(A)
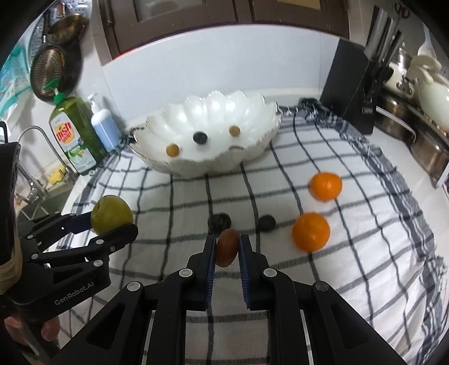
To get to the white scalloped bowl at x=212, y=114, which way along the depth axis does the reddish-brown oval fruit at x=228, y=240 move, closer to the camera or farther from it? farther
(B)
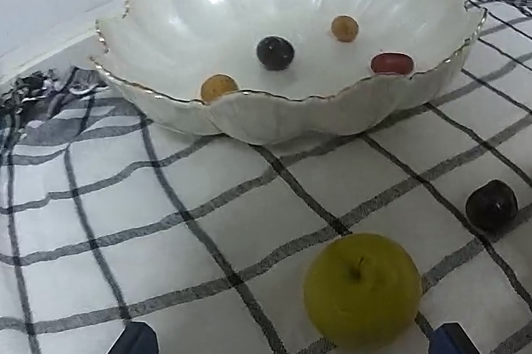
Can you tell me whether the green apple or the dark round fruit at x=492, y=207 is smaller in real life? dark round fruit
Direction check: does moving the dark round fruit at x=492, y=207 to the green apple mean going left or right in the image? left
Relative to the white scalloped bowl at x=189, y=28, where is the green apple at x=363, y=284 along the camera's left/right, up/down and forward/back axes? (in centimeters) 11.9 to the right, 19.3 down and 18.6 back
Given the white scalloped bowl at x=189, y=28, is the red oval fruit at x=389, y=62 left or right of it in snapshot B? right
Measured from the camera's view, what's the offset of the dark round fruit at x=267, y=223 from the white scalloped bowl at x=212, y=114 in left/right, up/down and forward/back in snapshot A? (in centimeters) 8.2 to the right, 22.6 down and 18.9 back
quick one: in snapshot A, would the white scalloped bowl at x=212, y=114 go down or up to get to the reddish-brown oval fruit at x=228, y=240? down
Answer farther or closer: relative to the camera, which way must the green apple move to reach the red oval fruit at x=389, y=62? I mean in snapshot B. farther
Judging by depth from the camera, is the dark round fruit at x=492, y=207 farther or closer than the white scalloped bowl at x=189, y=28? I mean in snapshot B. closer
